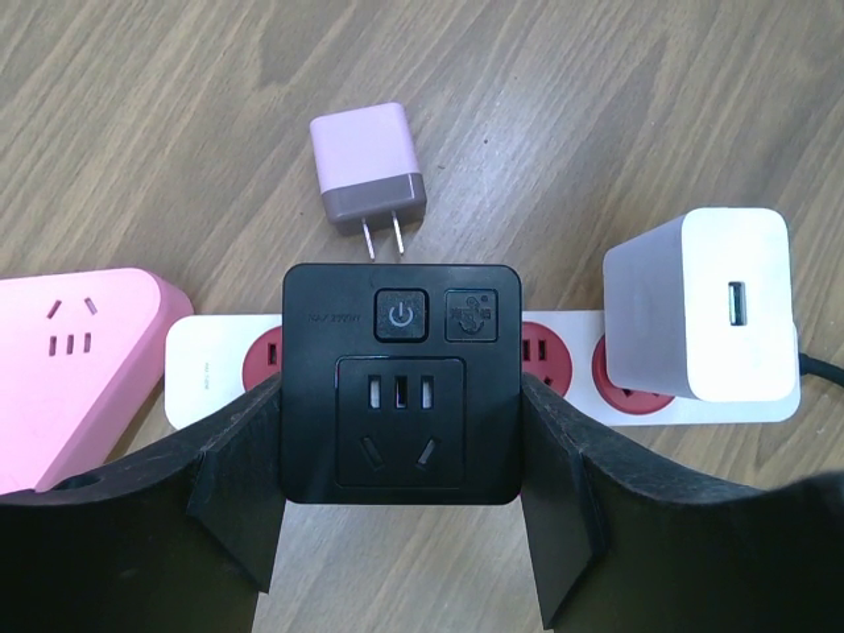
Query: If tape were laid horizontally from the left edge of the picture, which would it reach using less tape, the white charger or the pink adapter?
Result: the pink adapter
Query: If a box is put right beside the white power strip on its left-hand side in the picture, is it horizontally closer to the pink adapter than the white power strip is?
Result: no
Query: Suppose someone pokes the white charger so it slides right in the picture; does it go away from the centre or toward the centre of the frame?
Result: away from the centre
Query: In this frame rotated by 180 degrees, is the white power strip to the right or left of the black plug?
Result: right
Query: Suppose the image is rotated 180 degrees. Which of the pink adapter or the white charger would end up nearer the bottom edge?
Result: the pink adapter
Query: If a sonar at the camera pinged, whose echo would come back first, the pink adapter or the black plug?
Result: the black plug
